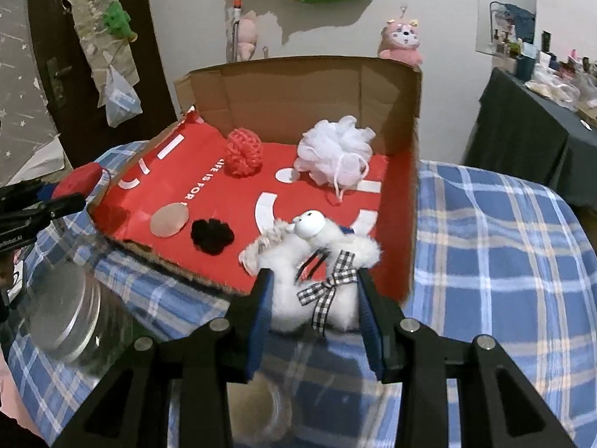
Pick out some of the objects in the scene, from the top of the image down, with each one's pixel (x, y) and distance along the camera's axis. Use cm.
pink plush toy: [247, 34], 100.6 cm
pink plush toy: [400, 42], 85.3 cm
cardboard box: [279, 100], 35.7 cm
white plastic bag: [122, 103], 98.0 cm
white plastic bag: [338, 154], 29.4 cm
red yarn ball: [243, 157], 32.7 cm
beige round pad: [170, 219], 28.7 cm
black scrunchie: [212, 236], 23.9 cm
glass jar: [261, 412], 9.0 cm

